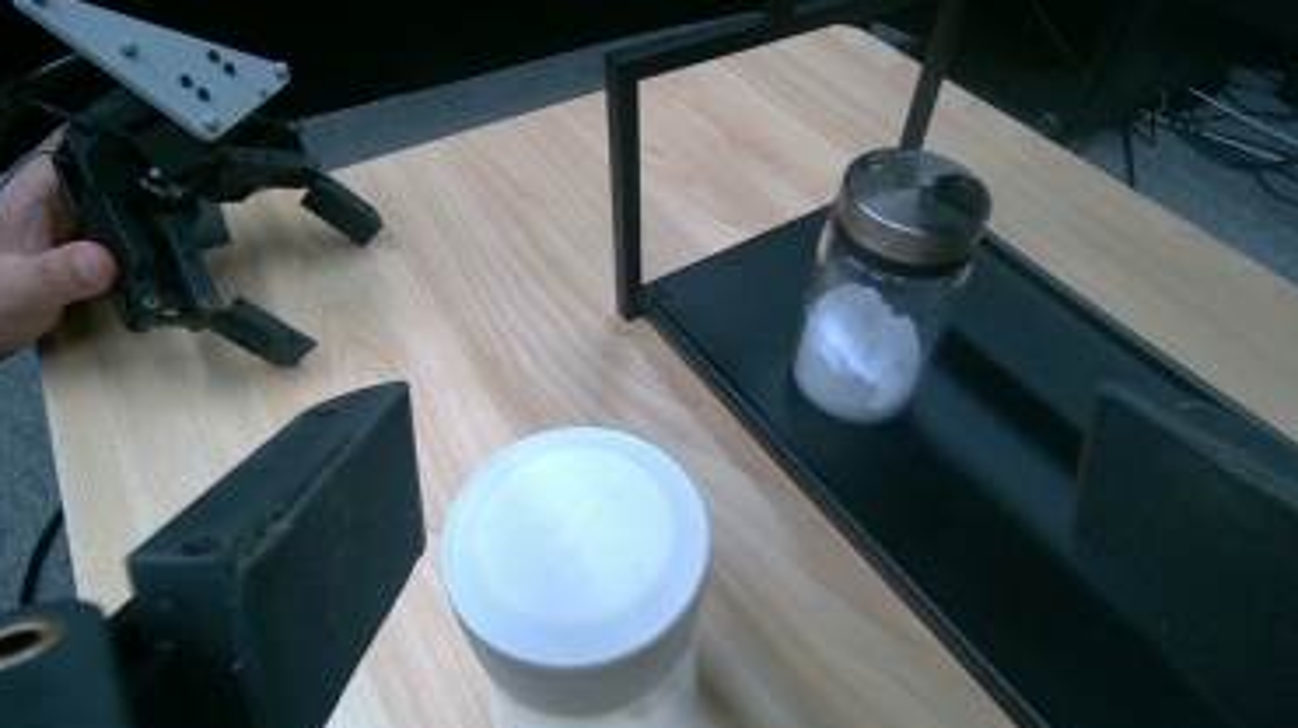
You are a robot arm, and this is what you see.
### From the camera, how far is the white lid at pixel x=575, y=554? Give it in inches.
5.8 inches

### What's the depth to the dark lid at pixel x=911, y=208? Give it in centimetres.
25.4 centimetres

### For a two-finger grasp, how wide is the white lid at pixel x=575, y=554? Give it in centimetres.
5.0 centimetres

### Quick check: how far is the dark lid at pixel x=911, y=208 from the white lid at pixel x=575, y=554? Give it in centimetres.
17.1 centimetres

